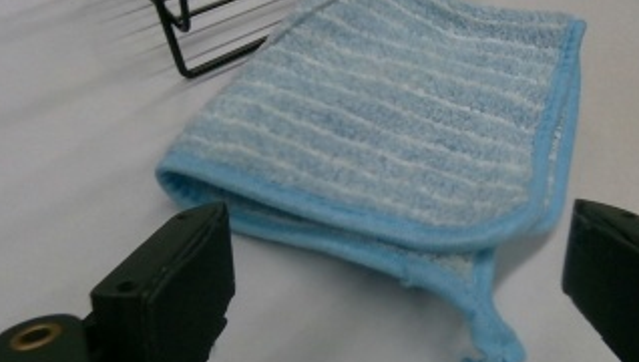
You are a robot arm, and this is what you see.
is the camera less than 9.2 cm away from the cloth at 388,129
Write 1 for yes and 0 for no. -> 0
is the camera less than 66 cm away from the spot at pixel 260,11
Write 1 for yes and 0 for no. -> 1
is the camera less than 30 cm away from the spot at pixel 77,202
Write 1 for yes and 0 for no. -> 1
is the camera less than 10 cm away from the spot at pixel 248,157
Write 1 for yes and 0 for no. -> 0
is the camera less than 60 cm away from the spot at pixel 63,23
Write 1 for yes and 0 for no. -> 1
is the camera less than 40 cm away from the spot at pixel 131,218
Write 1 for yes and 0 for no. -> 1
